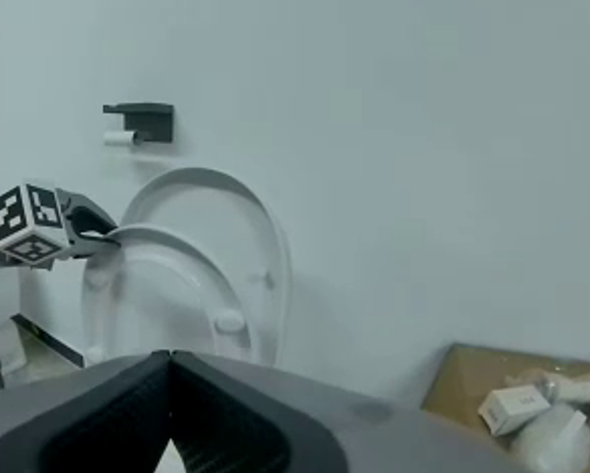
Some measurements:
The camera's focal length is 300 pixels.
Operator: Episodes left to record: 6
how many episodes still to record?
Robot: 6 episodes
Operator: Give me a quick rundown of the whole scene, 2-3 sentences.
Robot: Bathroom-like corner with a plain pale wall and a white toilet whose seat and lid are raised, with a gripper at the seat's left edge. A dark holder with a small white roll is mounted on the wall above. At lower right there's an open cardboard box holding a small white carton and a white plastic-looking bag.
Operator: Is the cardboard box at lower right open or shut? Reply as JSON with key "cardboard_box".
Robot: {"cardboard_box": "open"}
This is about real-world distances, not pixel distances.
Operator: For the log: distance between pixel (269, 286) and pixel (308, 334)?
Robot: 309 millimetres
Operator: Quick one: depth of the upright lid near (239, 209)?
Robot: 540 millimetres
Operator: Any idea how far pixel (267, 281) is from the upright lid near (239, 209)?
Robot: 137 millimetres
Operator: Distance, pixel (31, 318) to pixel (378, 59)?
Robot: 1784 millimetres
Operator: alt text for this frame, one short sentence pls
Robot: A gripper with a marker cube holds the edge of a raised white toilet seat against a pale wall.
